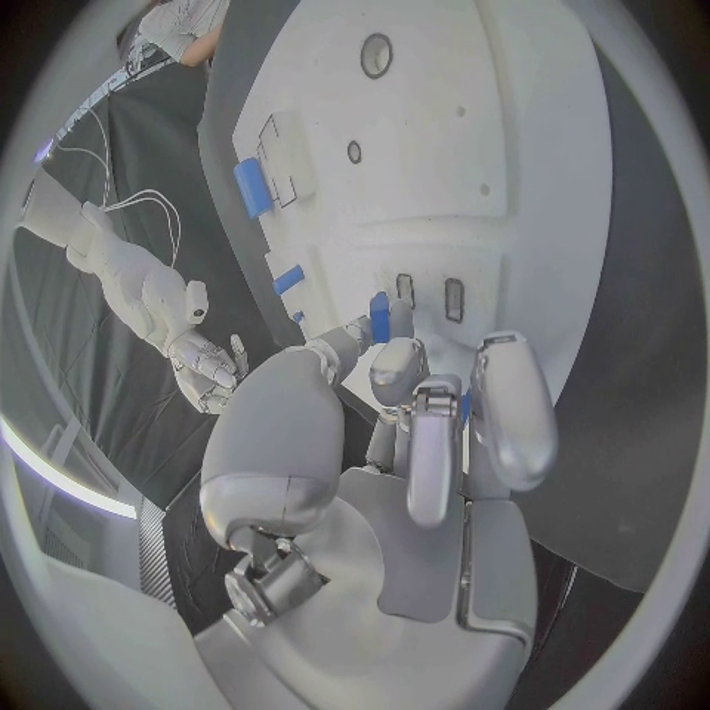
the surface at 191,425 camera depth: 97.8 centimeters
the surface at 407,173 depth value: 9.0 centimeters
depth of the surface at 389,234: 12.8 centimeters
deeper object, the surface at 383,169 vs the surface at 290,161: The surface at 290,161
more distant of the surface at 534,337 / the surface at 227,333: The surface at 227,333
est. distance the surface at 407,173 to the surface at 290,161: 10.7 centimeters
the surface at 389,234 → the surface at 383,169 length: 3.7 centimeters
